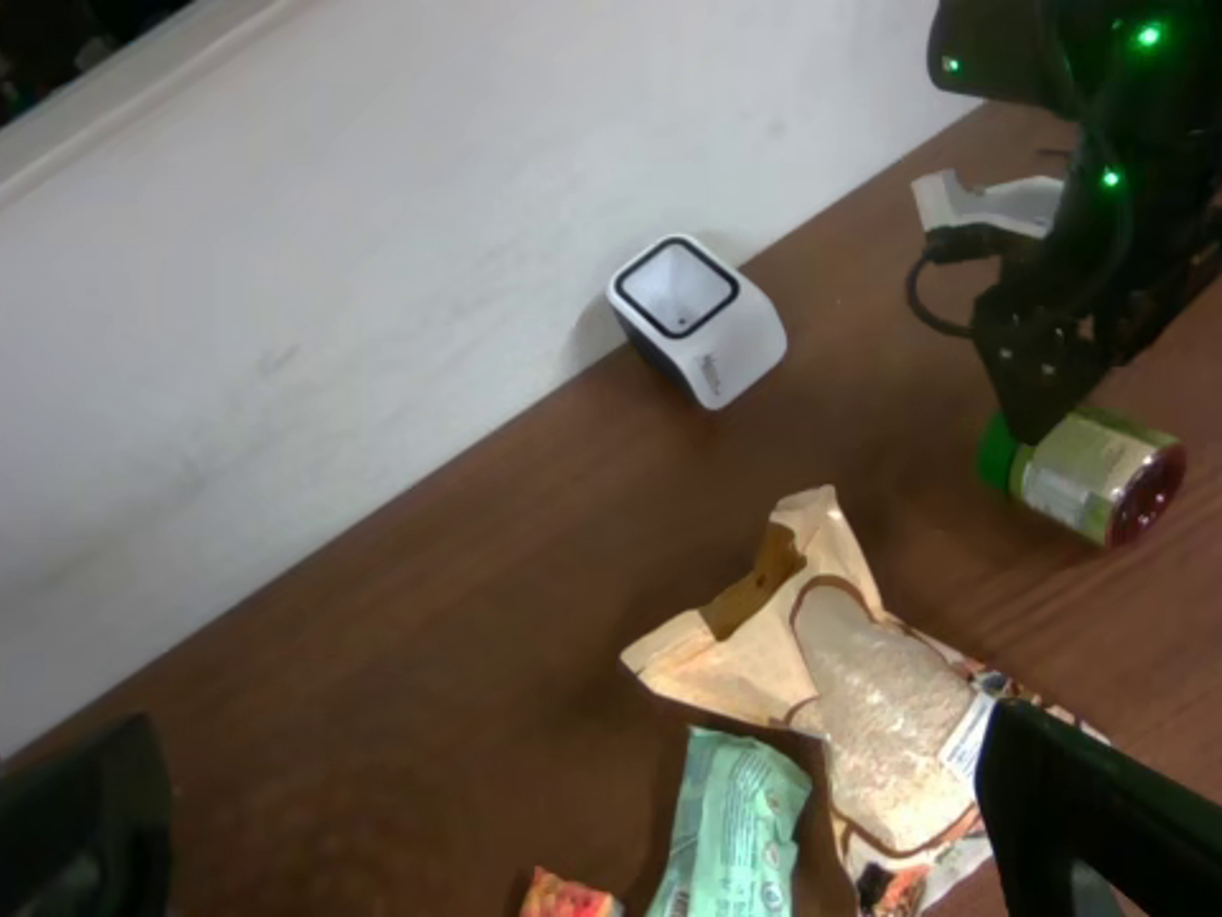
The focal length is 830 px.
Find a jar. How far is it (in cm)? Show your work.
Location: (1098, 480)
Edge pixels: (1052, 519), (1105, 414)
Size in the image = sqrt((1105 - 1052)**2 + (519 - 414)**2) = 118 px
Actual size ~ 5.9 cm
Distance from the camera = focal length * actual size / size in the image = 830 * 5.9 / 118 = 41.5 cm
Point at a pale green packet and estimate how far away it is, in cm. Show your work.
Location: (742, 798)
Edge pixels: (675, 822), (794, 847)
Size in the image = sqrt((794 - 675)**2 + (847 - 822)**2) = 122 px
Actual size ~ 6.3 cm
Distance from the camera = focal length * actual size / size in the image = 830 * 6.3 / 122 = 42.9 cm
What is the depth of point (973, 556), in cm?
49.1
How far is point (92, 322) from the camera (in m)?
0.573
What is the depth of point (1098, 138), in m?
0.354
